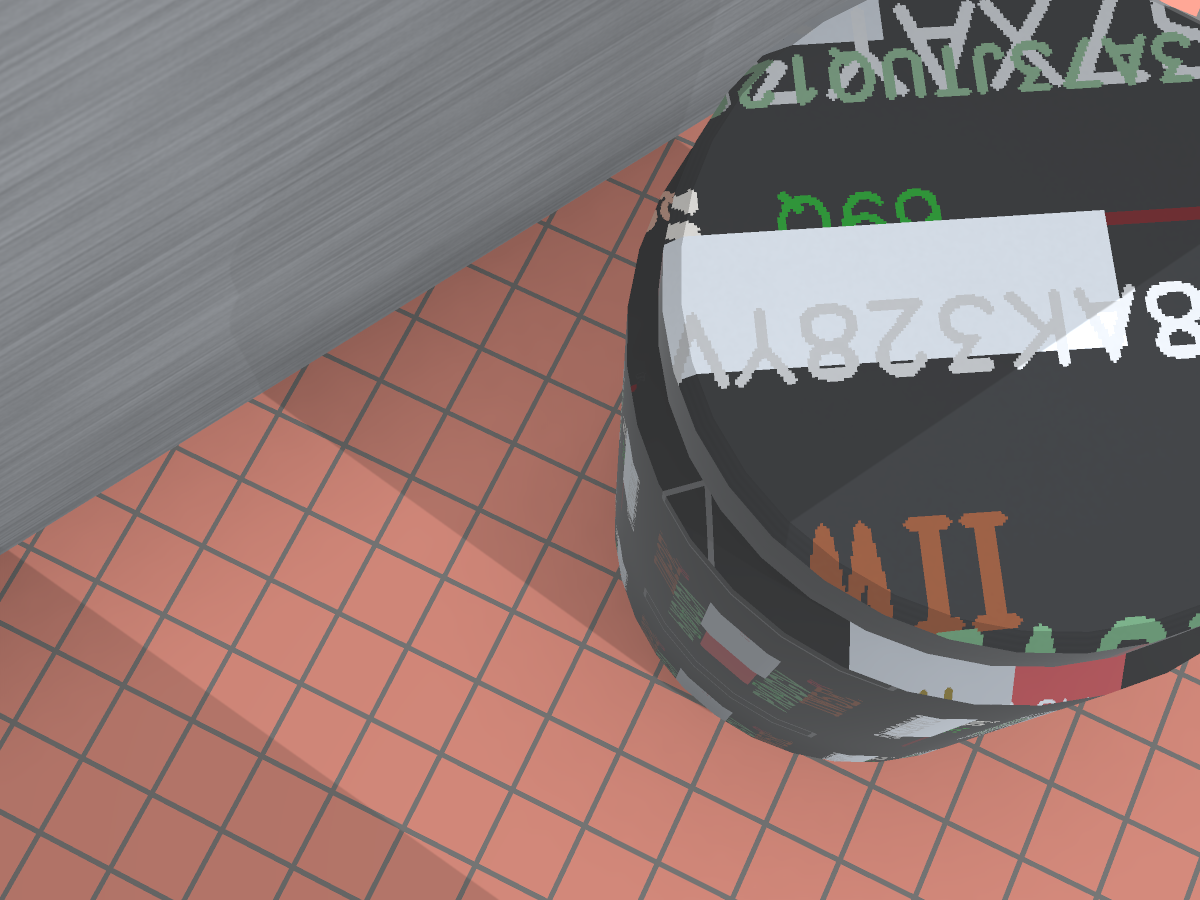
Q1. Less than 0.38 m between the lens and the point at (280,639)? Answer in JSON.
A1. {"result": true}

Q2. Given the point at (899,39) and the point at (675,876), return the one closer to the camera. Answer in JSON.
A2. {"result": "point at (899,39)"}

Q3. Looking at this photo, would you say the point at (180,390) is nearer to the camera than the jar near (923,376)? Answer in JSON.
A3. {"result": false}

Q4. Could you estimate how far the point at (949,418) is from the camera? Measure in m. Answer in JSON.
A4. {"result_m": 0.160}

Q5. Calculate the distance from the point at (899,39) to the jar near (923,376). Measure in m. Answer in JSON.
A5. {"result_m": 0.041}

